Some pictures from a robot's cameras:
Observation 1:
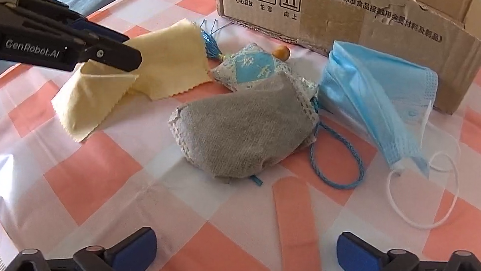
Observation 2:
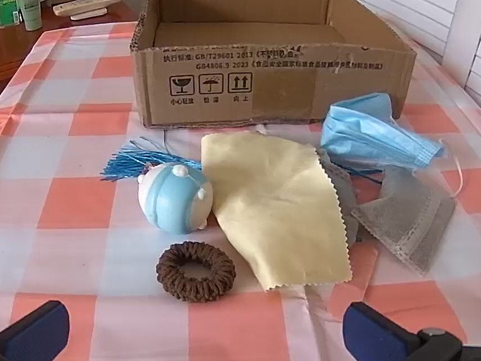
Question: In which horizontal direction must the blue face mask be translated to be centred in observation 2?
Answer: Left

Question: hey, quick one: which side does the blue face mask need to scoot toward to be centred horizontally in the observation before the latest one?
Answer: Left

